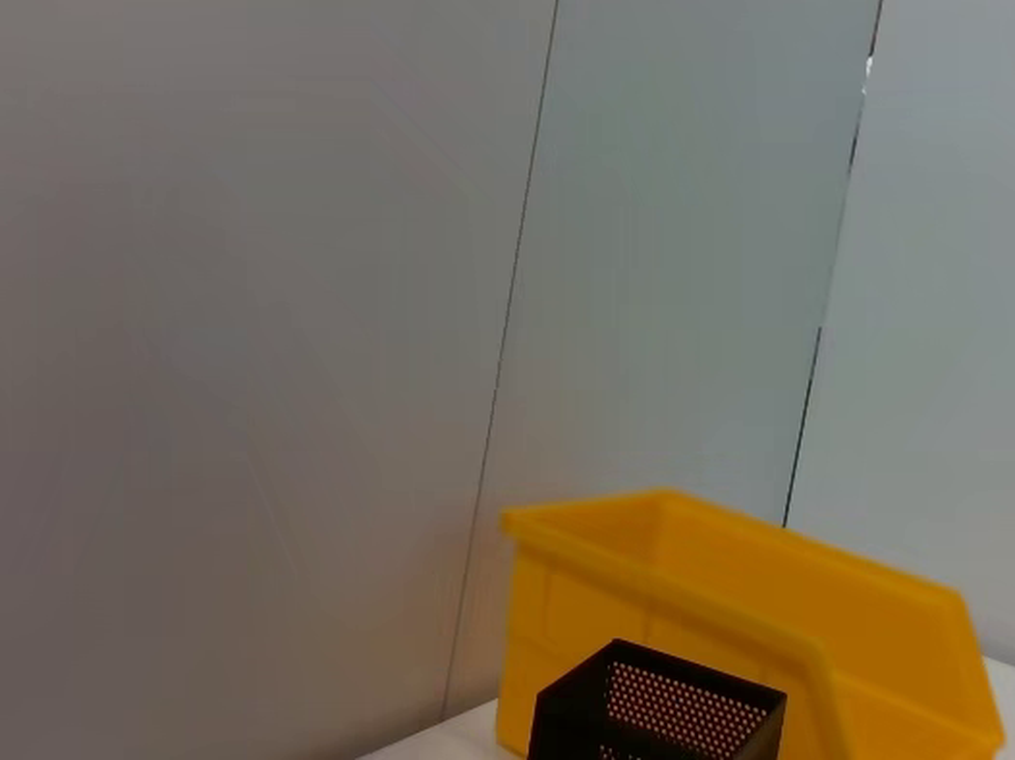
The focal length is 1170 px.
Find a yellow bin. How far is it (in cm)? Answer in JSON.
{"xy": [869, 645], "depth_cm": 59.9}
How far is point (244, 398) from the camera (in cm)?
47.8
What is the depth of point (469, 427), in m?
0.61
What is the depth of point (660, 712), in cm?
45.7
